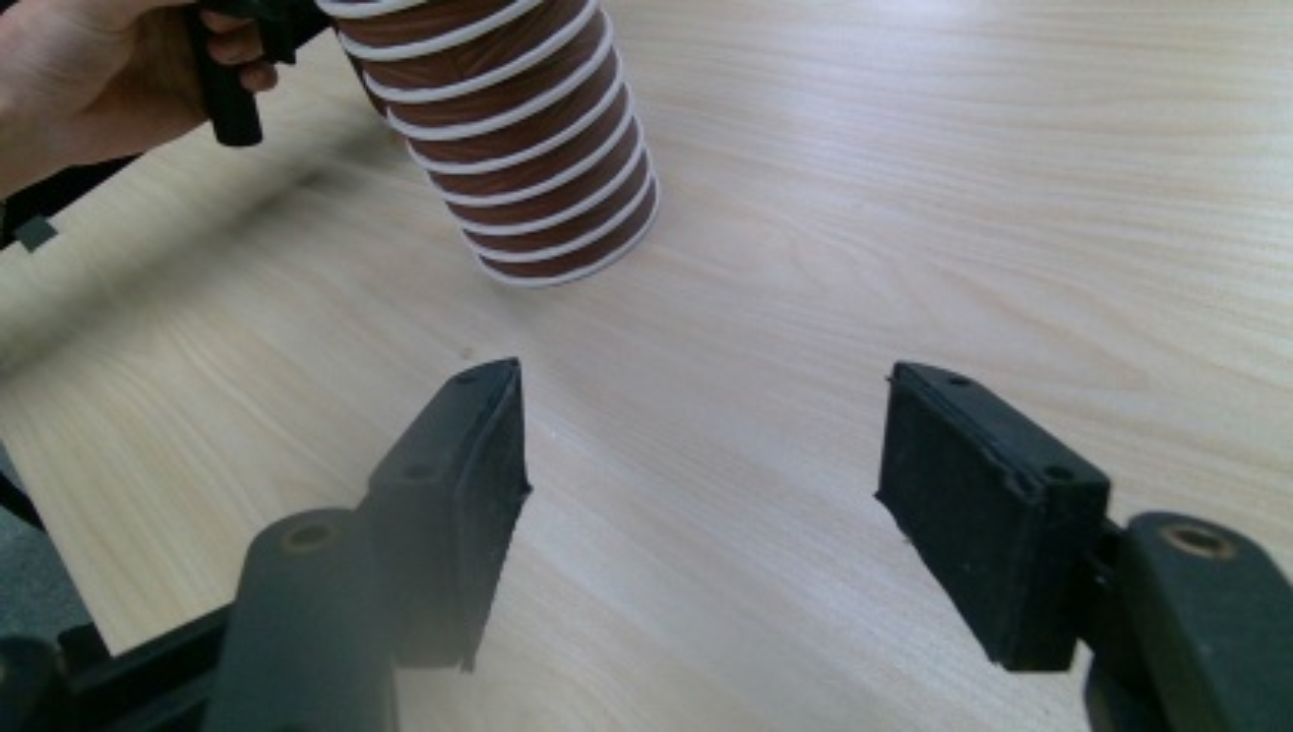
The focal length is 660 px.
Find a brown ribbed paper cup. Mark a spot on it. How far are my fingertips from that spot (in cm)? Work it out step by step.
Where the fingertips would meet: pixel (697, 416), depth ≈ 11.2 cm
Brown ribbed paper cup: pixel (492, 74), depth ≈ 20.2 cm
Forward = object depth - fingertip depth = 20.2 - 11.2 = 9.0 cm
Right of the fingertips ≈ -5.5 cm
Down from the fingertips ≈ -9.8 cm
Distance = √(forward² + right² + down²) = √(9.0² + (-5.5)² + (-9.8)²) = 14.4 cm
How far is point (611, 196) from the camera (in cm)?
25.4
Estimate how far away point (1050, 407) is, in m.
0.183
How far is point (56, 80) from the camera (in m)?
0.269
